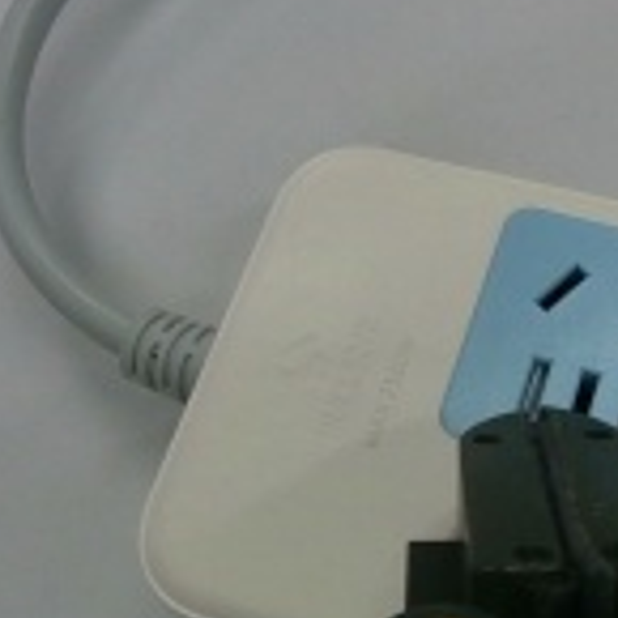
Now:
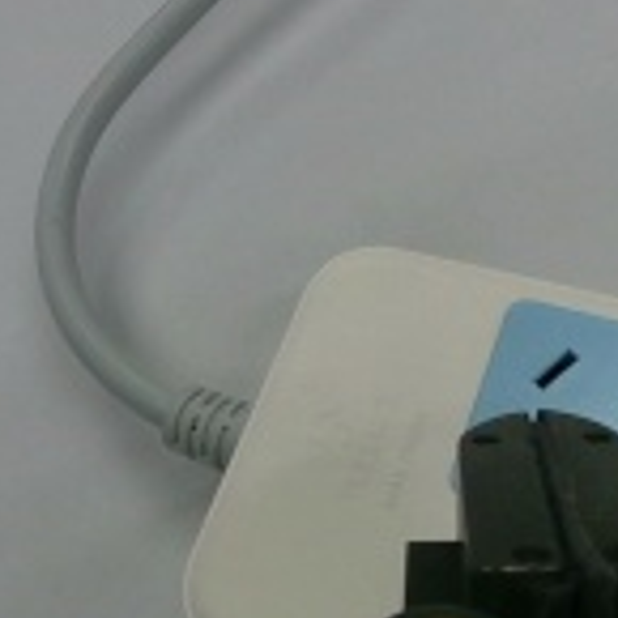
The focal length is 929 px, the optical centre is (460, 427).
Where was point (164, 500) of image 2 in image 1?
[124, 436]
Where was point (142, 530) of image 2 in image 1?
[106, 469]
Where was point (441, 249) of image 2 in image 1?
[435, 153]
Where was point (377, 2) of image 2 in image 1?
out of view
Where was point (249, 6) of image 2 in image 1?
out of view
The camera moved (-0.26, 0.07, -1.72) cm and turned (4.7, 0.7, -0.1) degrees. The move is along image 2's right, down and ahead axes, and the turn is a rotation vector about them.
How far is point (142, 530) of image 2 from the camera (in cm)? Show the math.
In image 1: (106, 469)
Lens distortion: small
Without the rotation = (106, 469) rotated by (-4.7, -0.7, 0.1) degrees = (90, 546)
Shift in x = 90 - 142 = -52 px
Pixels from centre = 90 - 460 = -370 px
Depth = (focal length * move right - pixels from centre * move ahead) / shift = (929 * (-0.26) - (-370) * (-1.72)) / (-52) = (-241.54 - 636.4) / (-52) = -877.94 / (-52) = 16.9 cm
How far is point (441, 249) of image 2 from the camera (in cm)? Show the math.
In image 1: (435, 153)
Lens distortion: small
Without the rotation = (435, 153) rotated by (-4.7, -0.7, 0.1) degrees = (425, 234)
Shift in x = 425 - 441 = -16 px
Pixels from centre = 425 - 460 = -35 px
Depth = (focal length * move right - pixels from centre * move ahead) / shift = (929 * (-0.26) - (-35) * (-1.72)) / (-16) = (-241.54 - 60.2) / (-16) = -301.74 / (-16) = 18.9 cm
